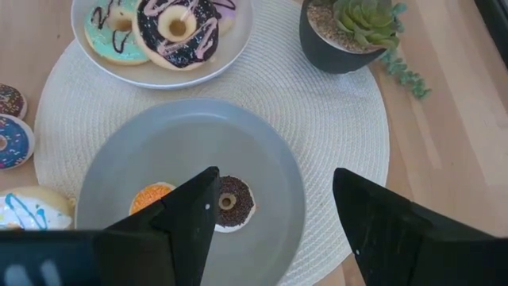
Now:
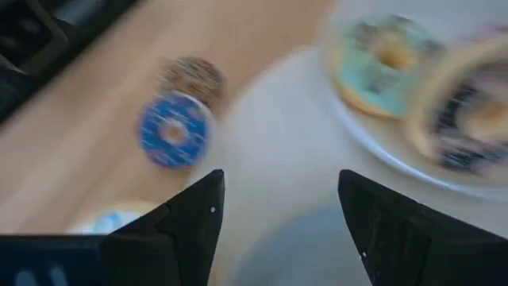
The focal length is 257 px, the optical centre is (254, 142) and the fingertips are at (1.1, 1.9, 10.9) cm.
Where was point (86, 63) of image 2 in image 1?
out of view
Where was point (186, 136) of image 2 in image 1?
[6, 141]
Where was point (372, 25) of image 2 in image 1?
[98, 7]
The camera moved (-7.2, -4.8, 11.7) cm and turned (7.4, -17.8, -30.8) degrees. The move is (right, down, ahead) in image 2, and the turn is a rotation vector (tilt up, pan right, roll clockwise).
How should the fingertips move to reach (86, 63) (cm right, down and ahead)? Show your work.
Match in image 1: out of view, so can't triangulate
Depth by eye ≈ 20.6 cm
Right of the camera ≈ -13.6 cm
Down from the camera ≈ -6.4 cm
From the fingertips = (right, down, depth) − fingertips = (-13.6, -6.4, 20.6) − (1.1, 1.9, 10.9) = (-14.7, -8.3, 9.7) cm
Between the fingers? no
